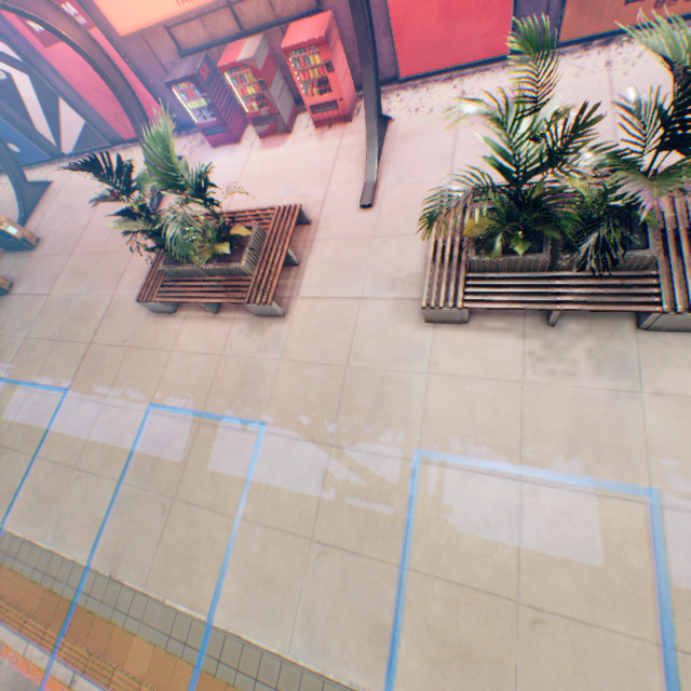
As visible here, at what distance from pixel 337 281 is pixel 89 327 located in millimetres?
7412

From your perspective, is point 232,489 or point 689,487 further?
point 232,489

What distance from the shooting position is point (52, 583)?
6891 mm

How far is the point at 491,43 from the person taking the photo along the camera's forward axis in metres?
7.96

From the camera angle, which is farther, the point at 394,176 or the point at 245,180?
the point at 245,180

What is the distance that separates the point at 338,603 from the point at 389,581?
0.84 metres

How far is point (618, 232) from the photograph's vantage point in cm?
450

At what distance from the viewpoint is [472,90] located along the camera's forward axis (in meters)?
8.44

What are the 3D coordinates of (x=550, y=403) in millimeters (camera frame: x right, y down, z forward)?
(3116, 880, 5262)

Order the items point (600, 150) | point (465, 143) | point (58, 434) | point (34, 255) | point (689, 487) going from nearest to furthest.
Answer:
point (600, 150)
point (689, 487)
point (465, 143)
point (58, 434)
point (34, 255)

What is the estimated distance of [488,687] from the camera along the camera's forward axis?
427cm

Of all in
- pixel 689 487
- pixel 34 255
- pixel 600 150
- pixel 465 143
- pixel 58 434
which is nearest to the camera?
pixel 600 150

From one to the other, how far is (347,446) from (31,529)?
741cm

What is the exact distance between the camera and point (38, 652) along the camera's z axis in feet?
21.0

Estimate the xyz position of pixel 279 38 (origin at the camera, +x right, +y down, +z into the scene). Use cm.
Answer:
(-170, -787, 885)

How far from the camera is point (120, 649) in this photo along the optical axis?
5941 millimetres

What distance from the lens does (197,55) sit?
9.65m

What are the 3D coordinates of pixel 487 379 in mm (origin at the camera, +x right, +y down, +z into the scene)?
(2339, 560, 5691)

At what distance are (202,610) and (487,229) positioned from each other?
24.6 feet

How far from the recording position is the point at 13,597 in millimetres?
7051

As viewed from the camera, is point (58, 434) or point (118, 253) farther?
point (118, 253)

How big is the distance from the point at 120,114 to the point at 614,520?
16.8 metres

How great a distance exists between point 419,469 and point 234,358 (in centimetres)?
448
